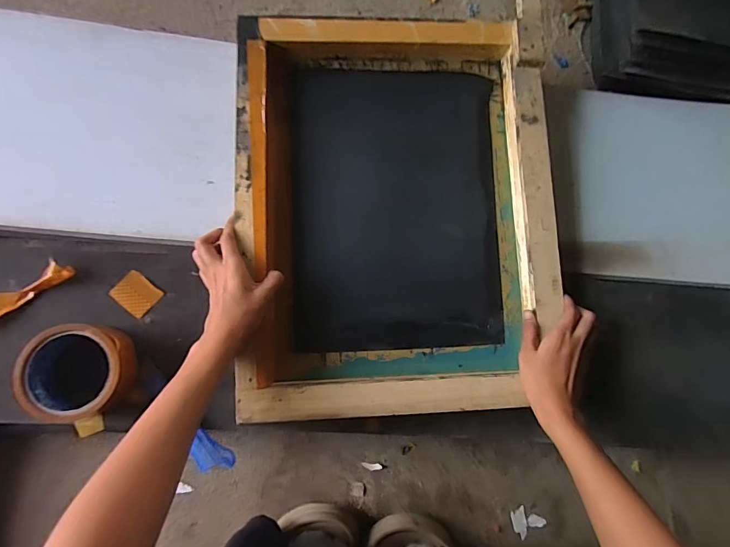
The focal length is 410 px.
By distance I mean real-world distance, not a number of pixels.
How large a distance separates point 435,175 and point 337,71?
19.0 centimetres

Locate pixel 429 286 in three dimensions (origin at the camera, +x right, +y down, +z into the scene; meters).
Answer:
(0.079, 0.016, 0.501)

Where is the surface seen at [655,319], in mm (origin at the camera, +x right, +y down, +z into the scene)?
(369, 58, 520)

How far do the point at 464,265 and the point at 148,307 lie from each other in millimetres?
375

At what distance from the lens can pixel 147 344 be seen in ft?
1.521

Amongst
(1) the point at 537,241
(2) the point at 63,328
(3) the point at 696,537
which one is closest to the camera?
(2) the point at 63,328

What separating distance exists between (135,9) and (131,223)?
0.329 m

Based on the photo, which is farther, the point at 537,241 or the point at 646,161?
the point at 646,161

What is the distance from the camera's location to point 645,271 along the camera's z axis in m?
0.537

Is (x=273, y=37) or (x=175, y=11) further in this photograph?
(x=175, y=11)

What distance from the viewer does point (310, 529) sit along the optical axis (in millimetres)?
478

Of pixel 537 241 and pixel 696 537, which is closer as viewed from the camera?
pixel 537 241

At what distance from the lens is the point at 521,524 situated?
530 millimetres

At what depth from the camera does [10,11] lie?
524mm

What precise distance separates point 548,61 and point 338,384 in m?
0.583

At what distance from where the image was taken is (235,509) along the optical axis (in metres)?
0.504

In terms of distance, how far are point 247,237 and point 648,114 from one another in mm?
564

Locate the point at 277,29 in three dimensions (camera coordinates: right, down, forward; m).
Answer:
(-0.105, -0.294, 0.490)

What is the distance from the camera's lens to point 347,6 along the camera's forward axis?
0.618 metres

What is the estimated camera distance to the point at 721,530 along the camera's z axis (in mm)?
545

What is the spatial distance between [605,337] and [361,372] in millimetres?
321

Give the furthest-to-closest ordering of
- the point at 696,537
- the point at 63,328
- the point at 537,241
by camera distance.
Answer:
the point at 696,537 > the point at 537,241 > the point at 63,328

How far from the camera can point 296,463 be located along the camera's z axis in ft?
1.710
